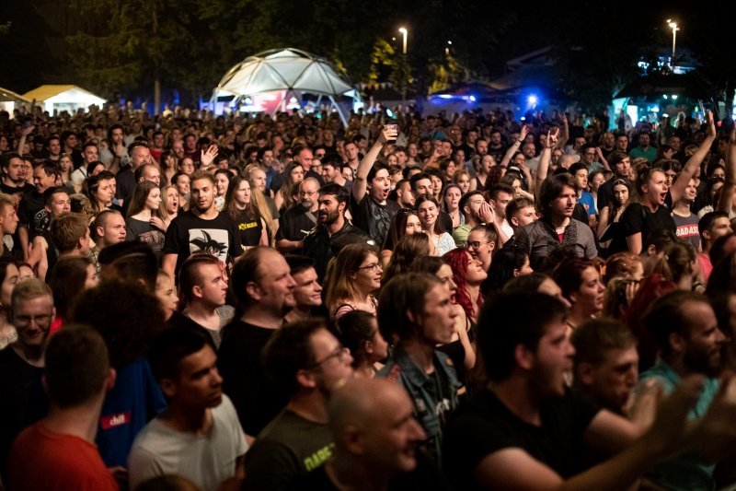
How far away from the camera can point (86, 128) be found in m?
22.8

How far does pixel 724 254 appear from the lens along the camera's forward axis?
7480 mm

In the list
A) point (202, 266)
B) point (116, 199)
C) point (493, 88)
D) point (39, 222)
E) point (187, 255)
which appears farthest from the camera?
point (493, 88)

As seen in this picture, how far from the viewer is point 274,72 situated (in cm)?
3575

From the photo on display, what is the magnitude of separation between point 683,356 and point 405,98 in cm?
4508

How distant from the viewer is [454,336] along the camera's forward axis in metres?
6.60

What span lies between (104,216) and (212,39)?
44.4 meters

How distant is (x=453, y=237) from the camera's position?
35.2ft

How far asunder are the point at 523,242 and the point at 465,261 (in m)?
1.39

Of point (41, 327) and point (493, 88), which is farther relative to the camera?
point (493, 88)

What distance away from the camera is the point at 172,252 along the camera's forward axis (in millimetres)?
9422

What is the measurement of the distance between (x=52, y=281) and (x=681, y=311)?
384cm

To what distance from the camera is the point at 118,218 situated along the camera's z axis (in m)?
9.03

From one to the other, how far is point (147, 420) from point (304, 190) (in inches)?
248

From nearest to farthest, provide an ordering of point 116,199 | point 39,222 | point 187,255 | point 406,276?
point 406,276 < point 187,255 < point 39,222 < point 116,199

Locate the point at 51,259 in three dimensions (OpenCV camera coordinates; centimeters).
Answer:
(-288, 13, 958)

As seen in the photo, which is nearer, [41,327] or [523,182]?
[41,327]

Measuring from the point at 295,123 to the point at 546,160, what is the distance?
15.2 metres

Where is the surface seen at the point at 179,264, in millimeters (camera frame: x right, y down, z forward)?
(-1700, 175, 9531)

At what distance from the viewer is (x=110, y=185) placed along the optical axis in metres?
11.5

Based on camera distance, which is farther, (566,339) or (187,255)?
(187,255)

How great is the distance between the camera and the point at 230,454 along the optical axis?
4.55 meters

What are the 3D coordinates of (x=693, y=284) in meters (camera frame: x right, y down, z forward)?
(2.29, 0.27, 7.43)
